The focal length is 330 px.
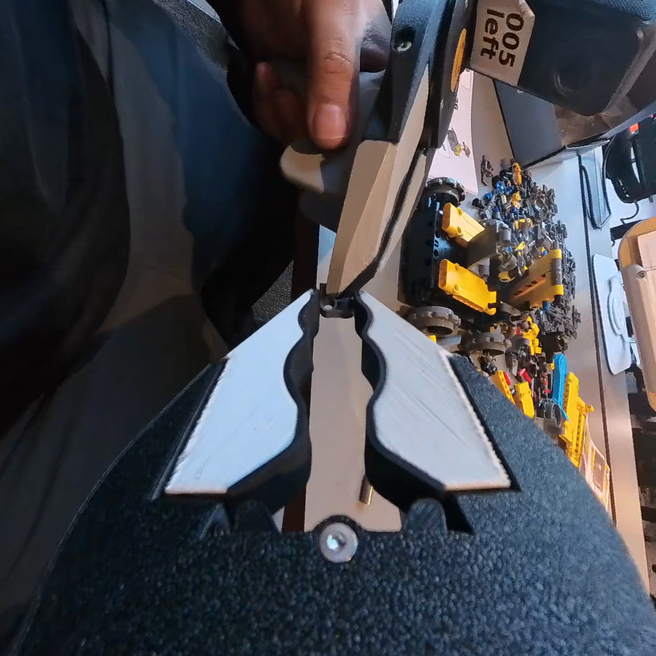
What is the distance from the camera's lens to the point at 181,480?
66mm

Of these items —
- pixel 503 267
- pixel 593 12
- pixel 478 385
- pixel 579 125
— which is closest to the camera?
pixel 478 385

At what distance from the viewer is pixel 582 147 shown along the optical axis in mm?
437

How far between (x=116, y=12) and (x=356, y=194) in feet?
0.935

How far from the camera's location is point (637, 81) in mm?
395

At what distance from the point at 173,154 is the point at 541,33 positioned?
0.816 ft

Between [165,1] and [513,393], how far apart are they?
4.028ft

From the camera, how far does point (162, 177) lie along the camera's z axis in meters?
0.260

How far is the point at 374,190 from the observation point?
0.134 meters

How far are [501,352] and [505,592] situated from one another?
0.920 ft

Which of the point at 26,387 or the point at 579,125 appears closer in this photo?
the point at 26,387

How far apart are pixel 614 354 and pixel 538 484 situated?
739mm

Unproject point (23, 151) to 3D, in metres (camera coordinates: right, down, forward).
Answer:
(-0.106, -0.062, 0.122)

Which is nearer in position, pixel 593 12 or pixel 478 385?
pixel 478 385

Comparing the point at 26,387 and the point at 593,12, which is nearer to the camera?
the point at 593,12

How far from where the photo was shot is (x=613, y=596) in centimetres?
4.8

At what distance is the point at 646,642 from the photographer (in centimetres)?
4.3

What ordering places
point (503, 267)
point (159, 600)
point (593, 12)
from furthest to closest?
point (503, 267)
point (593, 12)
point (159, 600)

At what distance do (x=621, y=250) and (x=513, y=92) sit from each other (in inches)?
11.87

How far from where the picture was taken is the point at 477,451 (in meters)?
0.069

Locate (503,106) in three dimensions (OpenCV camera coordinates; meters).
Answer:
(0.229, -0.286, 0.424)

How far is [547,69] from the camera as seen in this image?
0.161 meters

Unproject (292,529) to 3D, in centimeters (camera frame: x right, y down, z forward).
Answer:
(-2.0, 12.0, 20.0)
